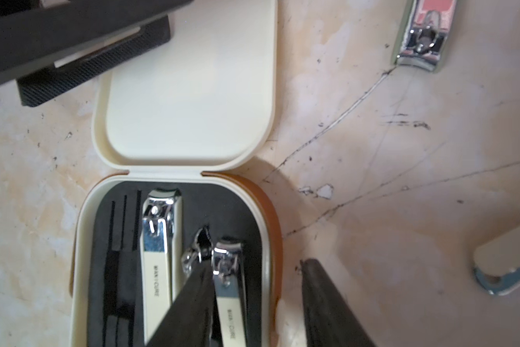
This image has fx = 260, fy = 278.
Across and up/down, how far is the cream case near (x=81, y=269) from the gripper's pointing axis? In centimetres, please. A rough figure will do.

Left 9 cm, down 3 cm

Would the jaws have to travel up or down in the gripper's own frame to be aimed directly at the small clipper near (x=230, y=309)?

Down

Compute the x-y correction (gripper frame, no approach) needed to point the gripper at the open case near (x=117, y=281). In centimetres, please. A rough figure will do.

Left 7 cm, down 3 cm

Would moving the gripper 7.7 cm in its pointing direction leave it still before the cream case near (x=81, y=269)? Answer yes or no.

No

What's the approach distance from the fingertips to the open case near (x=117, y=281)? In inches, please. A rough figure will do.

About 1 in

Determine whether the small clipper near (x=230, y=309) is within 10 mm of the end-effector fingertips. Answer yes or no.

No

